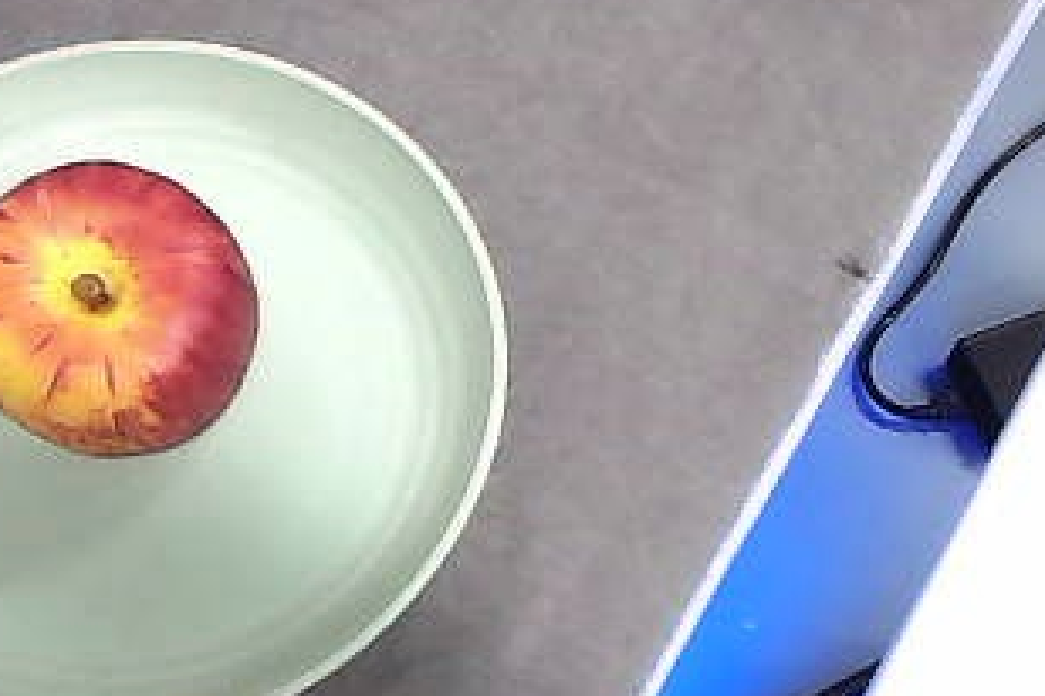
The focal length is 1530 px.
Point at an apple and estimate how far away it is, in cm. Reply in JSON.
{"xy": [106, 302], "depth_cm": 36.1}
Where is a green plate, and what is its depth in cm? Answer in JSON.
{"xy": [32, 596], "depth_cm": 39.7}
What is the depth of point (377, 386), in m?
0.420
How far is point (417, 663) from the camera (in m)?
0.402
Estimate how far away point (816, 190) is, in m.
0.453
